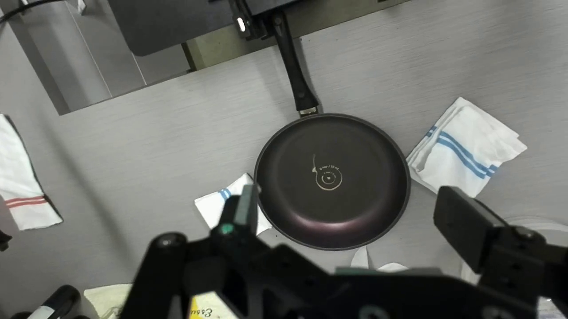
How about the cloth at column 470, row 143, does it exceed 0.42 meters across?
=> No
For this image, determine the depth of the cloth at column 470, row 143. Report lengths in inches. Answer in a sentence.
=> The cloth at column 470, row 143 sits 24.7 inches from the camera.
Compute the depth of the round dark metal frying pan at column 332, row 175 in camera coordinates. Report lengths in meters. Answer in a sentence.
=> The estimated depth of the round dark metal frying pan at column 332, row 175 from the camera is 0.717 meters.
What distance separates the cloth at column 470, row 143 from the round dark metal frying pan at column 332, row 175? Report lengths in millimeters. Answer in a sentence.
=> Between the cloth at column 470, row 143 and the round dark metal frying pan at column 332, row 175, the distance is 277 millimeters.
